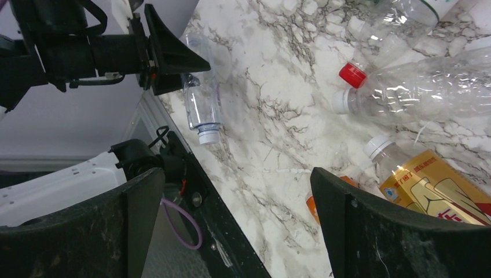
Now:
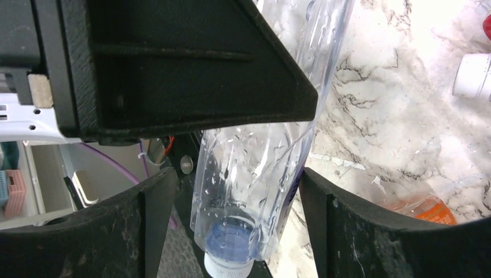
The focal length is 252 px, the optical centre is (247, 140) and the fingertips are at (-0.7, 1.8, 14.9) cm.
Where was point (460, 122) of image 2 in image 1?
[353, 130]
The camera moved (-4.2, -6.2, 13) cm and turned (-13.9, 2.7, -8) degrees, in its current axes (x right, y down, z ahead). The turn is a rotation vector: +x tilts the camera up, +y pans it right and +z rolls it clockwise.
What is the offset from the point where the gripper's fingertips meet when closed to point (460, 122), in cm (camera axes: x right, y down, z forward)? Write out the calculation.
Same point in image 1: (353, 130)
Lens distortion: small
Without the rotation = (353, 130) rotated by (13.9, -2.7, 8) degrees = (347, 82)
Shift in x = 347 − 460 = -113 px
Pixels from centre = 347 − 247 = 100 px
Depth = (focal length × move right − pixels from centre × move ahead) / shift = (252 × (-4.2) − 100 × 13) / (-113) = (-1058.4 − 1300) / (-113) = -2358.4 / (-113) = 20.9 cm
Right of the camera ≈ 18.0 cm
Down from the camera ≈ -1.5 cm
Offset = (right, down, depth) − fingertips = (18.0, -1.5, 20.9) − (-0.7, 1.8, 14.9) = (18.7, -3.3, 6.0) cm
Between the fingers? no
